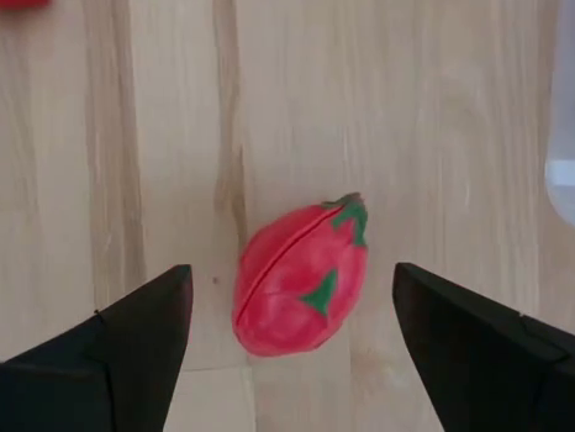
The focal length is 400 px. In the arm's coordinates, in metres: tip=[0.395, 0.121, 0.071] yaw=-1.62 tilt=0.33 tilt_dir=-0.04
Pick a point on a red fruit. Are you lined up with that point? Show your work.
Red fruit: at (299, 282)
Where the gripper would land: (283, 262)
Error right in the image ≈ 0.005 m
Error up in the image ≈ -0.007 m
Image right, in the arm's axes = (cos(yaw), sin(yaw)) = (cos(-1.62), sin(-1.62)) = (-0.049, -0.999)
Image up, in the arm's axes = (-sin(yaw), cos(yaw)) = (0.999, -0.049)
Move = error right × image right + error up × image up = 0.005 × (-0.049, -0.999) + (-0.007) × (0.999, -0.049) = (-0.007, -0.005) m
New position = tip + move = (0.395, 0.121) + (-0.007, -0.005) = (0.388, 0.116) m
Length of the move = √((-0.007)² + (-0.005)²) = 0.009 m
Lined up (within 0.02 m)? 0.009 < 0.02, so yes
